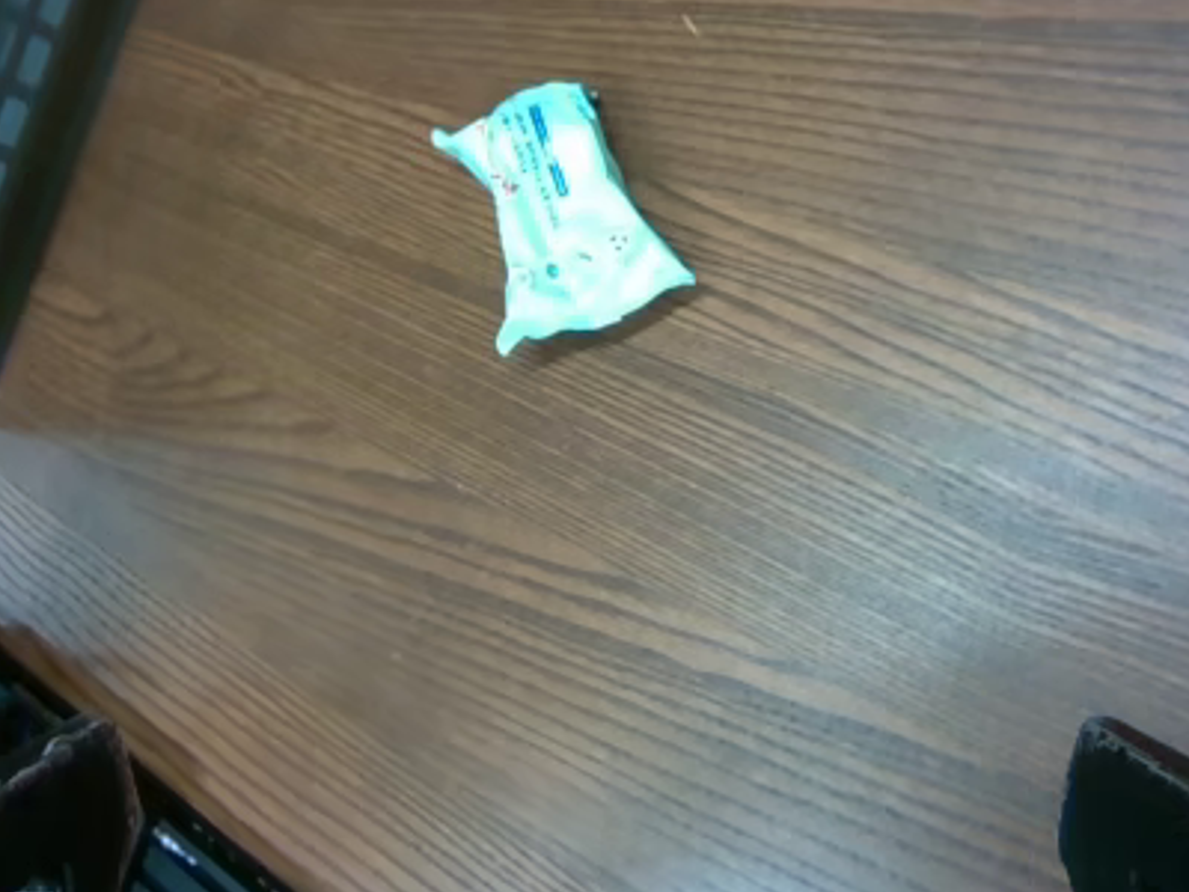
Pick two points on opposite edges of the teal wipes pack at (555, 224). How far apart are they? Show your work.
Physical size ≈ 10.7 cm
Opposite edges: (502, 104), (601, 326)
Size in the image = sqrt((601 - 502)^2 + (326 - 104)^2) = 243 px
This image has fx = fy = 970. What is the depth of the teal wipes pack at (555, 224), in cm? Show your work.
Distance = focal length * physical size / size in the image = 970 * 10.7 / 243 = 42.7 cm
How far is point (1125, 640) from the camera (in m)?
0.33
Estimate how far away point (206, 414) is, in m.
0.52
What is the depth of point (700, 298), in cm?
40.9
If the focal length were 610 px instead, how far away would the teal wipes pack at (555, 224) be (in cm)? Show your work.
Distance = focal length * physical size / size in the image = 610 * 10.7 / 243 = 26.9 cm
